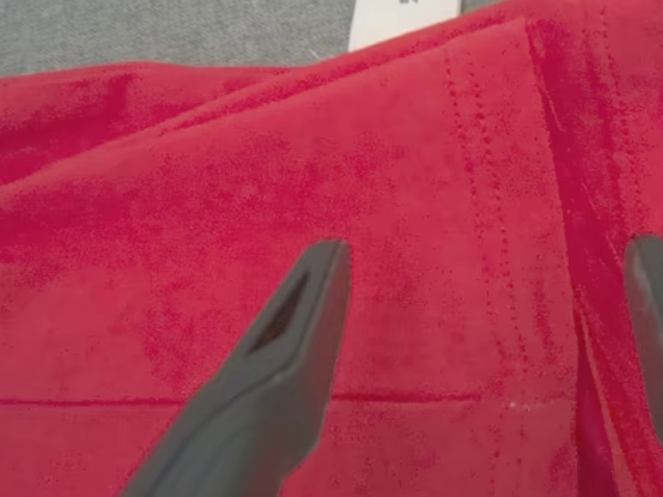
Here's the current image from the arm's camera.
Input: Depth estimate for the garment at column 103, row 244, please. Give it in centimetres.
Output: Approximately 17.2 centimetres
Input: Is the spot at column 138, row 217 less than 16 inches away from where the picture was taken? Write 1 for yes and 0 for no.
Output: 1
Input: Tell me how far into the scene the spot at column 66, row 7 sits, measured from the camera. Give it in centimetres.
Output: Approximately 20.8 centimetres
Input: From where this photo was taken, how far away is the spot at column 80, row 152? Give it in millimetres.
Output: Approximately 185 millimetres
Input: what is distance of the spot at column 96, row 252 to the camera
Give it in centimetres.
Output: Approximately 17.2 centimetres
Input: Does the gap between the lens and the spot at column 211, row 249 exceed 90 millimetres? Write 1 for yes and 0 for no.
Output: 1
